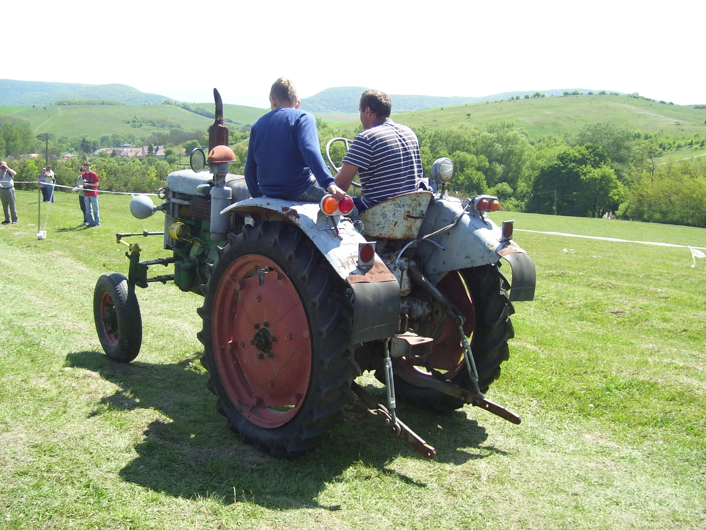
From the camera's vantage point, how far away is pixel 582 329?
21.9ft

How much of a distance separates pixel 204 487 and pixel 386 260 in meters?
1.76

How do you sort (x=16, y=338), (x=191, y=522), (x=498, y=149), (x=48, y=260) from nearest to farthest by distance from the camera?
(x=191, y=522) < (x=16, y=338) < (x=48, y=260) < (x=498, y=149)

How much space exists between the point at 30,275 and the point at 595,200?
5697cm

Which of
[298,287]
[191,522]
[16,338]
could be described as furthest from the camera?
[16,338]

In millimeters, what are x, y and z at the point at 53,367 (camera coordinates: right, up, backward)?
(-2553, -871, -4660)

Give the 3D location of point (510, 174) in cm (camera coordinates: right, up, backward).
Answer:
(1936, 1113, -6706)

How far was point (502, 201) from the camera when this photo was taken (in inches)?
2068

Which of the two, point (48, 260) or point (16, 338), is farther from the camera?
point (48, 260)

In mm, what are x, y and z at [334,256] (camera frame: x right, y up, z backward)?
(-101, 47, -3006)

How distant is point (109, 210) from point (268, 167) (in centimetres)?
1835

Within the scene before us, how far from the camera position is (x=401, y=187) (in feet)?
11.8

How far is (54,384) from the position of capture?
4.29m

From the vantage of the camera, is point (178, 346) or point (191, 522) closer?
point (191, 522)

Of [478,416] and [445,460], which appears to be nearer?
[445,460]

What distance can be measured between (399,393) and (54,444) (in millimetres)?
2459

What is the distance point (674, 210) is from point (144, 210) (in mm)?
47565

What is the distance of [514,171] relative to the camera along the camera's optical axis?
221ft

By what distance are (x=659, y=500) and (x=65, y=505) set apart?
10.5 ft

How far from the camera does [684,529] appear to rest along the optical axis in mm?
2824

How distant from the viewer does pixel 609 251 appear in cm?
1507

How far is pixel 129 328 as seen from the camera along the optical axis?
16.0 feet

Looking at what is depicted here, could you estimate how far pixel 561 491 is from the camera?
124 inches
